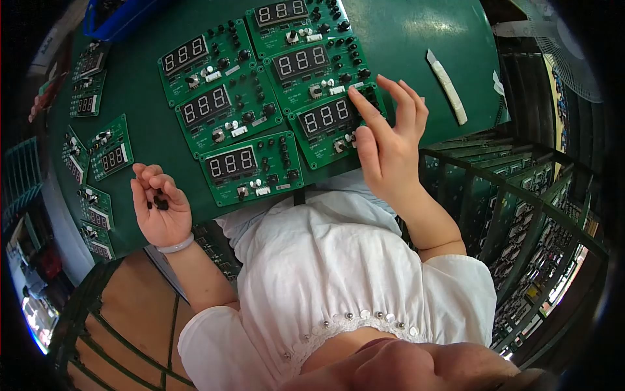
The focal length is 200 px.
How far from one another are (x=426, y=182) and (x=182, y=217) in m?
0.771

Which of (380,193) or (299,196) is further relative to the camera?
(299,196)

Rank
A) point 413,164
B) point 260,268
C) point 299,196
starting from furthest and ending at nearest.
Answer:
point 299,196
point 260,268
point 413,164

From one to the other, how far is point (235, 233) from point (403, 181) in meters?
0.419

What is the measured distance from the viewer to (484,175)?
357mm

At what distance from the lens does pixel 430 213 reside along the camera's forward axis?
9.89 inches

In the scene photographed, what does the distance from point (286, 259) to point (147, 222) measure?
0.193 metres

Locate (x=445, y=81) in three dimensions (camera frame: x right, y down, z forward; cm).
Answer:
(20.7, -18.0, 21.7)

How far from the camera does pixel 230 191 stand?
244 mm

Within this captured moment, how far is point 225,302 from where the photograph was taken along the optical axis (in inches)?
12.95

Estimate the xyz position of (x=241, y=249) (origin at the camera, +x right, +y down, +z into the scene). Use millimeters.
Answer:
(-166, 119, 449)

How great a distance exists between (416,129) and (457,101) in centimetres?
14.8

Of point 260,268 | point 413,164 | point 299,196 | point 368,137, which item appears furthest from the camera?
point 299,196

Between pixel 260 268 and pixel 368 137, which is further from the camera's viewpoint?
pixel 260 268

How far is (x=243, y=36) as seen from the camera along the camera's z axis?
167mm

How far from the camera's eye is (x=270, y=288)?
22.5 centimetres

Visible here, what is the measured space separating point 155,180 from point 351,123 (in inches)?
8.90

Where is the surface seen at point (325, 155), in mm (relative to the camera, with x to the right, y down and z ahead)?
(19, -54, 243)

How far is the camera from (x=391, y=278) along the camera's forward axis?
221 mm

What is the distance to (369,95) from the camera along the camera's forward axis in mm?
219

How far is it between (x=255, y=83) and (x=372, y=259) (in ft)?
0.838

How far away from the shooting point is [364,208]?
16.87 inches
